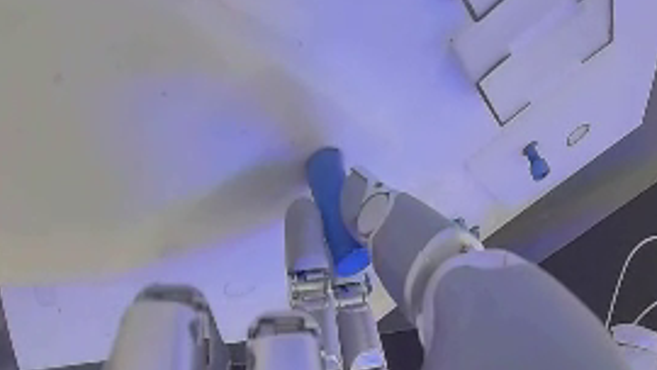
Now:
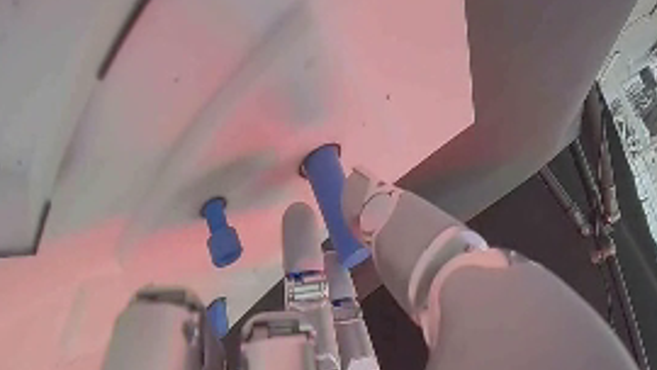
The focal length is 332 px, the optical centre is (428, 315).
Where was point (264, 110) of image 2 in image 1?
[571, 95]
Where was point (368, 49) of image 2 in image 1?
[615, 73]
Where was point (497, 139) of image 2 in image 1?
[647, 140]
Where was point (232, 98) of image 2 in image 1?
[567, 85]
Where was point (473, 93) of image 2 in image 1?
[645, 103]
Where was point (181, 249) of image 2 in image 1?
[493, 170]
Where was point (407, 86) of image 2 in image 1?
[620, 95]
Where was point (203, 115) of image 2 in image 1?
[555, 89]
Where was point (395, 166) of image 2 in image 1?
[594, 149]
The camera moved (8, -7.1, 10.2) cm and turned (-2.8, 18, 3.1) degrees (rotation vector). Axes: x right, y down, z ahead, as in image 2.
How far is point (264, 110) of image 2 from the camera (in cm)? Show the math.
Match in image 1: (571, 95)
Lens distortion: too large to triangulate
Depth by eye ~ 9.6 cm
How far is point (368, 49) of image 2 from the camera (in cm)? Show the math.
Match in image 1: (615, 73)
Lens distortion: too large to triangulate
Depth by eye ~ 10.5 cm
